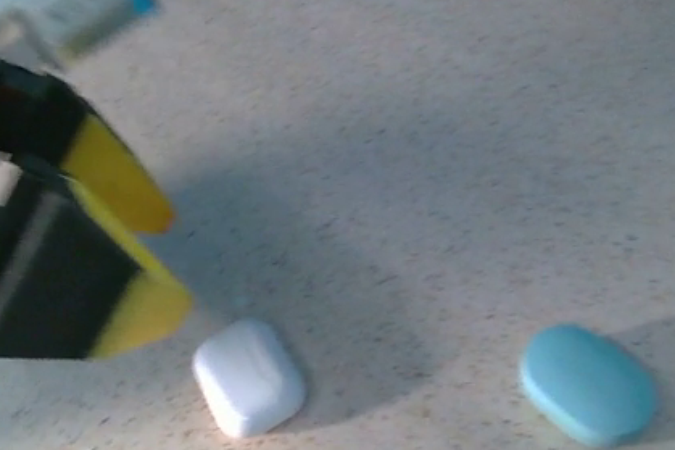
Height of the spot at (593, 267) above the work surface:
0 in
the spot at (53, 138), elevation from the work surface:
5 in
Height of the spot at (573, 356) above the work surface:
1 in
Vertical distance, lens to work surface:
11 in
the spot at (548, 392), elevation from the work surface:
1 in
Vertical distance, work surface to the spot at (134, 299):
5 in
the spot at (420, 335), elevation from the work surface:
0 in
